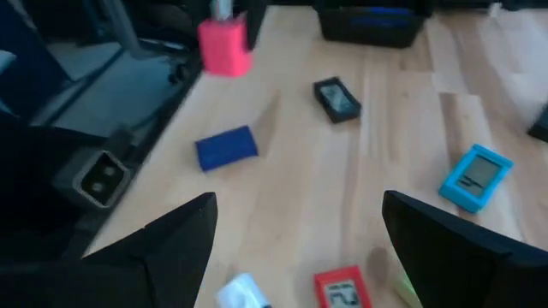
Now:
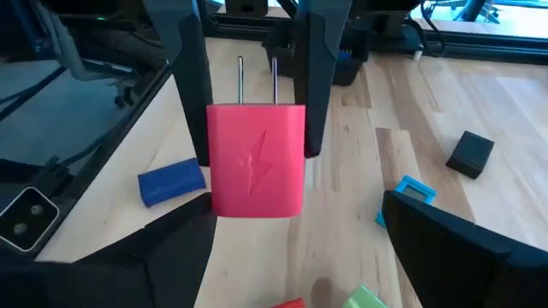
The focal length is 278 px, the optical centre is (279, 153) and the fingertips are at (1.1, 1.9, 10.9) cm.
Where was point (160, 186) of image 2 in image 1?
[215, 153]
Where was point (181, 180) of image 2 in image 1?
[233, 148]
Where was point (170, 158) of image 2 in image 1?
[224, 126]
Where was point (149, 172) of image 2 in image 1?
[204, 139]
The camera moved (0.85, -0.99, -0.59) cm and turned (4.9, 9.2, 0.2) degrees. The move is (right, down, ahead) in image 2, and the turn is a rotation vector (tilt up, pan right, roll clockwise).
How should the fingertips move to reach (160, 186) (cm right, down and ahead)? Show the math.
In image 1: (215, 153)
Lens distortion: small
With the camera's turn undone = (215, 153) rotated by (-4.9, -9.2, -0.2) degrees = (165, 178)
Shift in y = 178 - 186 = -8 px, too small to triangulate
Depth by eye ≈ 27.9 cm
Right of the camera = (x - centre x) × depth / focal length = (160 - 279) × 27.9 / 278 = -11.9 cm
Down from the camera = (y - centre y) × depth / focal length = (186 - 153) × 27.9 / 278 = 3.3 cm
Offset = (right, down, depth) - fingertips = (-11.9, 3.3, 27.9) - (1.1, 1.9, 10.9) = (-13.0, 1.4, 17.0) cm
Between the fingers? no
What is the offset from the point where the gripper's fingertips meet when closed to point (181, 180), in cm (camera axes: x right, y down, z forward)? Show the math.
In image 1: (233, 148)
Lens distortion: small
With the camera's turn undone = (233, 148) rotated by (-4.9, -9.2, -0.2) degrees = (185, 172)
Shift in y = 172 - 180 = -8 px, too small to triangulate
Depth by eye ≈ 28.6 cm
Right of the camera = (x - centre x) × depth / focal length = (181 - 279) × 28.6 / 278 = -10.1 cm
Down from the camera = (y - centre y) × depth / focal length = (180 - 153) × 28.6 / 278 = 2.8 cm
Offset = (right, down, depth) - fingertips = (-10.1, 2.8, 28.6) - (1.1, 1.9, 10.9) = (-11.2, 0.9, 17.7) cm
Between the fingers? no
